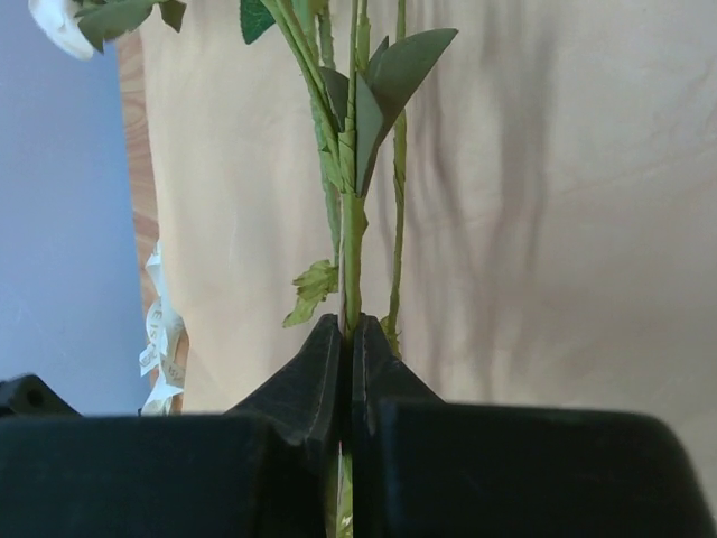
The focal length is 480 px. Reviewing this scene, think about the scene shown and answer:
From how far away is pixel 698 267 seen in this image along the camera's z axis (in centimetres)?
11.4

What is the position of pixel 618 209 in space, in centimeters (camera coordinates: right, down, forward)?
(6.9, -1.6, 12.8)

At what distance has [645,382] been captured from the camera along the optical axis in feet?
0.41

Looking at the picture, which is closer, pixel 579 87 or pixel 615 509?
pixel 615 509

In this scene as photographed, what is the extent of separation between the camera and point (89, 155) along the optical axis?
52.9cm

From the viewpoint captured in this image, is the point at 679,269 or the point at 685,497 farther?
the point at 679,269

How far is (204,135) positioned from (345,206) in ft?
0.77

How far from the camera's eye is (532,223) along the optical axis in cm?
14.8

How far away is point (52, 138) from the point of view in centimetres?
50.8

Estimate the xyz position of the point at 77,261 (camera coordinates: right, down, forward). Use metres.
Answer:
(-0.322, -0.008, 0.541)

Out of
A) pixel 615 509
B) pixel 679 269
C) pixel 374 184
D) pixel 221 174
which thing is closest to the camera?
pixel 615 509

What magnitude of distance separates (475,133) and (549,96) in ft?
0.09

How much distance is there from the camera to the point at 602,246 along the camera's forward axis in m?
0.13

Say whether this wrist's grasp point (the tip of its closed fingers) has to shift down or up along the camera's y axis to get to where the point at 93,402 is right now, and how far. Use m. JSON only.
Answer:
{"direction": "down", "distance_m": 0.148}

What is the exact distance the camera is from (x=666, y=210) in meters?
0.12

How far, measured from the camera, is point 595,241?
5.26 inches

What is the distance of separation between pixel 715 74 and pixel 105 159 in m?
0.57

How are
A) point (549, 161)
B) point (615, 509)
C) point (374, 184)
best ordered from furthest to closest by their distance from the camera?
1. point (374, 184)
2. point (549, 161)
3. point (615, 509)

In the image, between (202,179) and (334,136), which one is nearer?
(334,136)

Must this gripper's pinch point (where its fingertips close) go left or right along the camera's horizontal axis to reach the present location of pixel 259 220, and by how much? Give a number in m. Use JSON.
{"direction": "left", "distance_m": 0.051}

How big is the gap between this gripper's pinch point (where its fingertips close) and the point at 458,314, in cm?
5.2

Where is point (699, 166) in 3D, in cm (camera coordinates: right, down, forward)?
(8.0, -2.4, 11.3)

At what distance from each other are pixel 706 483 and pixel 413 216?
118 millimetres

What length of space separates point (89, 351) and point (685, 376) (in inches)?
23.90

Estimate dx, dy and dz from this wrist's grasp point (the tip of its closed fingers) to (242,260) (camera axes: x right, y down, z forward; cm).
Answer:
(-6.7, -2.3, 16.6)

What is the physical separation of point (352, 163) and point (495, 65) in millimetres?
63

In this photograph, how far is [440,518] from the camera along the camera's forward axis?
1.17 inches
